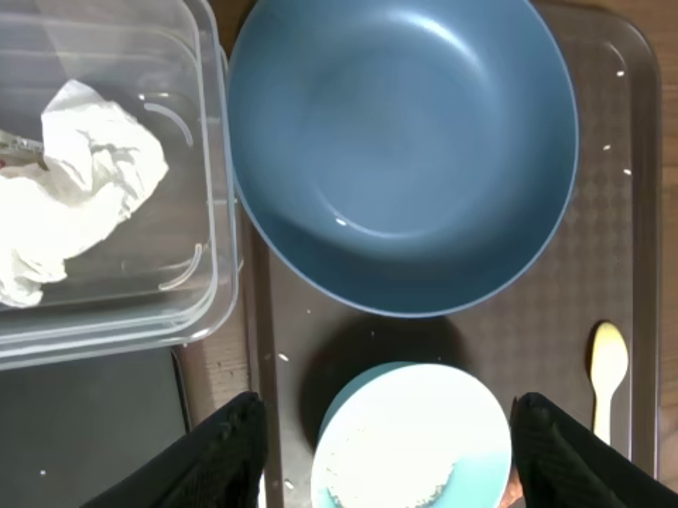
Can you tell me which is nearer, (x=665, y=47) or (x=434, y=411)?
(x=434, y=411)

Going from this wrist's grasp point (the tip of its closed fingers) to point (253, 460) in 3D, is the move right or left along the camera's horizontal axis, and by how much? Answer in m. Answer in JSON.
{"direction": "left", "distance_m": 0.025}

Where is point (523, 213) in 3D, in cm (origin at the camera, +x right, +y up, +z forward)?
(11.7, 2.6, 28.0)

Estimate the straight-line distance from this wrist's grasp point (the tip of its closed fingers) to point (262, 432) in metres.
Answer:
0.025

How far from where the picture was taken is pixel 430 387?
0.265 meters

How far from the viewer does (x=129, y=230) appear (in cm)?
26.1

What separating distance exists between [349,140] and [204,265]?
0.113 metres

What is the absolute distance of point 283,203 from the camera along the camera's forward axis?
0.268m

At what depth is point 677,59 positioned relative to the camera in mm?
334

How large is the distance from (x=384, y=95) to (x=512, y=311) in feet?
0.556

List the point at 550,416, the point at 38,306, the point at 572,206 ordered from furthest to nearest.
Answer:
the point at 572,206 → the point at 38,306 → the point at 550,416

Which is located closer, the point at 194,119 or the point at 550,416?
the point at 550,416

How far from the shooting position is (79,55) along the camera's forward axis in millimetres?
250

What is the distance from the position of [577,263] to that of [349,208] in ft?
0.576

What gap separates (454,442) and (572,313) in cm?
12.9

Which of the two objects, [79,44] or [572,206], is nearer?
[79,44]

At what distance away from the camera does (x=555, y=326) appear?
1.050 ft

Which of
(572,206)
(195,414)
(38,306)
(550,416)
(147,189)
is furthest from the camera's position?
(572,206)

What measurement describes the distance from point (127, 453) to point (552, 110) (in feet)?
1.052

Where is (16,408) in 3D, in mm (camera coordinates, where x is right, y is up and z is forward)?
(-166, -80, 254)

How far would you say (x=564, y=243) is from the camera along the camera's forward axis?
0.318 metres

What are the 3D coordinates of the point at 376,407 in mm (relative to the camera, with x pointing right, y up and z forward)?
(24, -96, 285)

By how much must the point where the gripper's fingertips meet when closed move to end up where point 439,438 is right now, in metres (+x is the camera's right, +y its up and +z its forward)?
(0.057, -0.087, 0.199)

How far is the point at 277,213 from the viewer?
258mm

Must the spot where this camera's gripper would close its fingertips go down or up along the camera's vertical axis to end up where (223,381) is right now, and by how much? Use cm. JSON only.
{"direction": "down", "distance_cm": 4.1}

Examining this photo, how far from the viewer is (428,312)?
0.805 feet

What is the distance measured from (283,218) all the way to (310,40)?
10.8 cm
